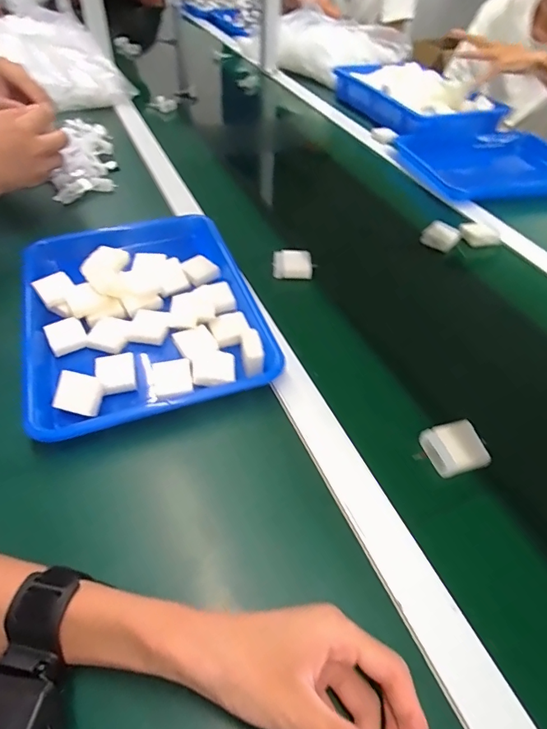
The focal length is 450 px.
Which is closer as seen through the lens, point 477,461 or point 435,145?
point 477,461

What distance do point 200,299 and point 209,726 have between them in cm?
37.8

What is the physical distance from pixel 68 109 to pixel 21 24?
0.762 ft

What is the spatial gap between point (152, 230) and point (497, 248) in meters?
0.50

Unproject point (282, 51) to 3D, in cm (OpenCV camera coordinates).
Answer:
(2.3, -83.8, 119.9)

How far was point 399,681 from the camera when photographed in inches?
10.07

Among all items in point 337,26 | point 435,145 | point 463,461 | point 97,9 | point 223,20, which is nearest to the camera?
point 463,461

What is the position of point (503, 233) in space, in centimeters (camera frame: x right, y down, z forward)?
(35.0, -19.9, 68.2)

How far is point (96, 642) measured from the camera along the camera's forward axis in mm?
270

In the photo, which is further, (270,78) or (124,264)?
(270,78)

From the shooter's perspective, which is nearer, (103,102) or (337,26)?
(103,102)

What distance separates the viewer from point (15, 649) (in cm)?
27.1

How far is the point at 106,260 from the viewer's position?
0.55 meters

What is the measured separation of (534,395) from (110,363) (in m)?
0.52

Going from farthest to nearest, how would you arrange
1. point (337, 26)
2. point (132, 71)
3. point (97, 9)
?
point (132, 71), point (337, 26), point (97, 9)

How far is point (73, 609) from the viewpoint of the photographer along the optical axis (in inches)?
10.79

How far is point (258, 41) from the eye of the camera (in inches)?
50.10

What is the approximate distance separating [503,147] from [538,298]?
488 millimetres

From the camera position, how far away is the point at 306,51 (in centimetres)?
115.3

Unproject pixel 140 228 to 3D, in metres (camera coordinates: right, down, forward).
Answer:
(-0.183, -0.187, 0.617)

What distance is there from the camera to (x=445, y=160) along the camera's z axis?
0.93m

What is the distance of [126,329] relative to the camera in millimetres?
499

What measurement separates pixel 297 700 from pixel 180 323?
362mm
